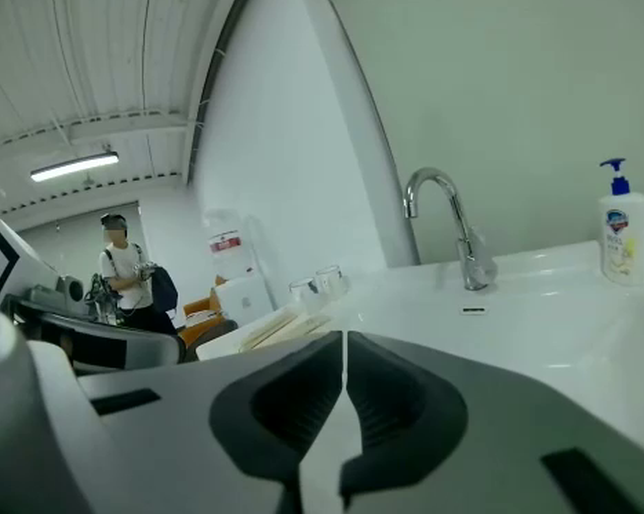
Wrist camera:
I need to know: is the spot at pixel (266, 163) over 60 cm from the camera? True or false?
true
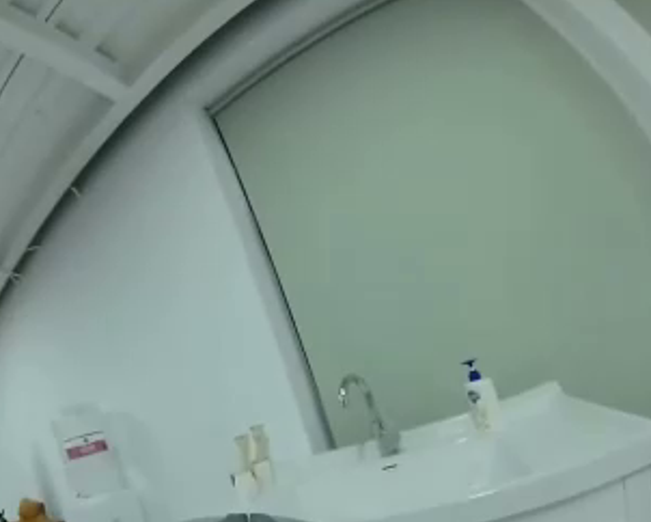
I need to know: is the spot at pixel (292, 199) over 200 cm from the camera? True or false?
false
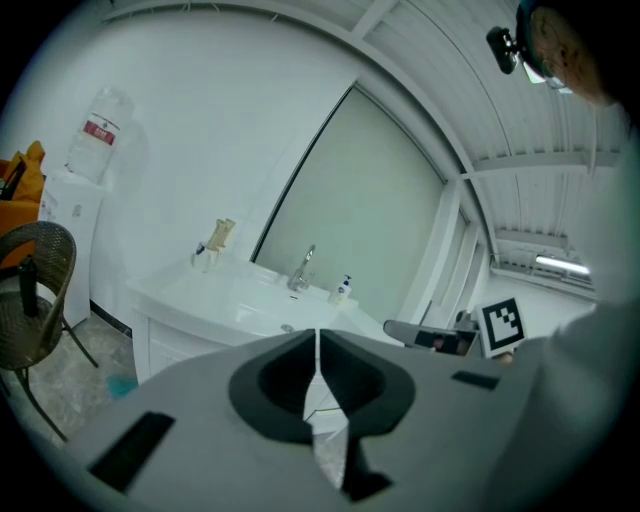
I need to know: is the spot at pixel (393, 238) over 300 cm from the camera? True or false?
false
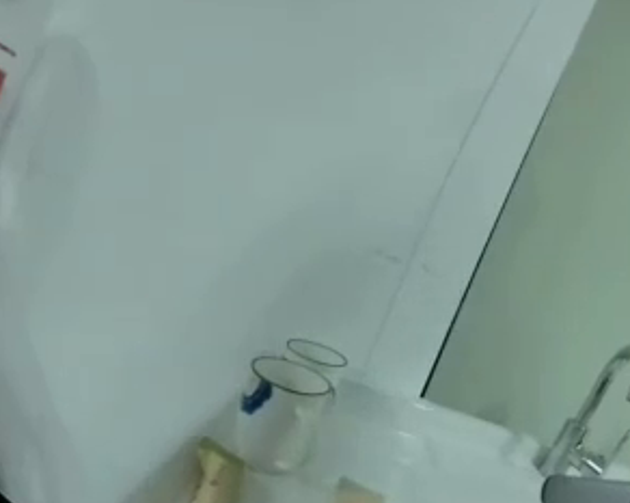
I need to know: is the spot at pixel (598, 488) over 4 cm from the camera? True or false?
true
